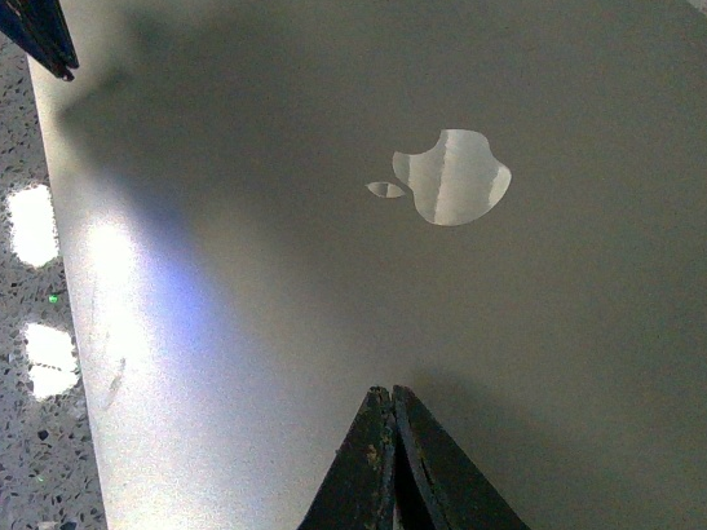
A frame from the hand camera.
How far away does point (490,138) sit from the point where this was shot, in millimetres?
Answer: 149
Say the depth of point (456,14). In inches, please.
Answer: 7.0
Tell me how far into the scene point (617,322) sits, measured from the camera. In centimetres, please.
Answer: 11.8
